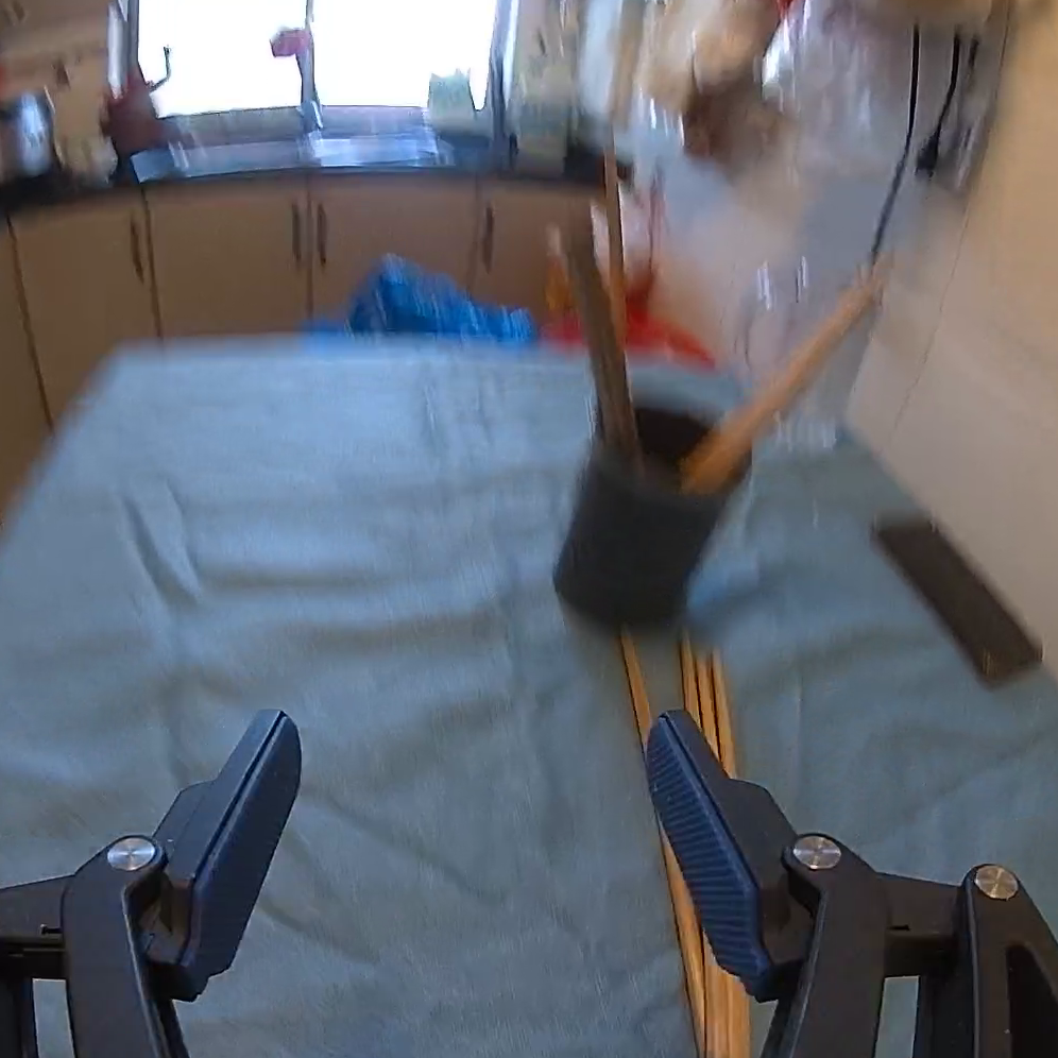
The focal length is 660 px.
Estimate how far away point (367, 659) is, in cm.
30.4
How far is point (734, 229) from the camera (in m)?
0.931
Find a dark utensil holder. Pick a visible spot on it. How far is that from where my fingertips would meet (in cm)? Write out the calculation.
Where the fingertips would meet: at (474, 722), depth ≈ 13.1 cm
Dark utensil holder: at (636, 541), depth ≈ 30.0 cm
Forward = object depth − fingertip depth = 30.0 − 13.1 = 16.9 cm
Right of the fingertips ≈ 7.6 cm
Down from the fingertips ≈ -4.0 cm
Straight-line distance = √(forward² + right² + down²) = √(16.9² + 7.6² + (-4.0)²) = 19.0 cm
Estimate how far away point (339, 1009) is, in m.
0.180
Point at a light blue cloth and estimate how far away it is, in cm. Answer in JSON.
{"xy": [447, 1021], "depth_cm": 18.1}
